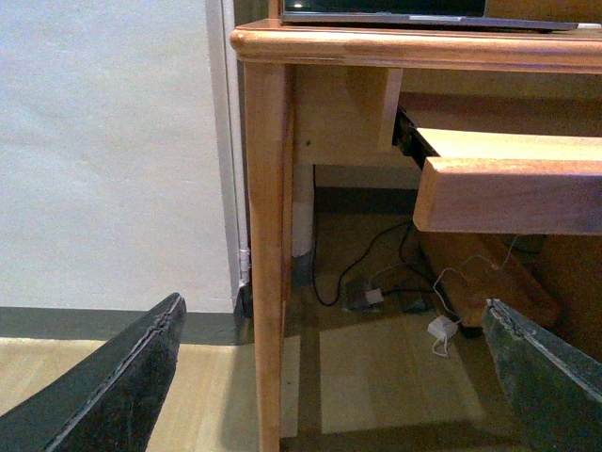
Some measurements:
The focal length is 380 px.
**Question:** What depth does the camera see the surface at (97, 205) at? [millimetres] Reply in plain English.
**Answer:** Approximately 740 mm.

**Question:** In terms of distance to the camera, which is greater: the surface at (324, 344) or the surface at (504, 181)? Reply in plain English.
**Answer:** I'd go with the surface at (324, 344).

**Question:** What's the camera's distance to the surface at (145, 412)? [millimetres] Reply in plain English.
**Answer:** The surface at (145, 412) sits about 80 mm away.

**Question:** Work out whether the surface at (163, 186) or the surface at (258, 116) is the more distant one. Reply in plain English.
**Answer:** Probably the surface at (163, 186).

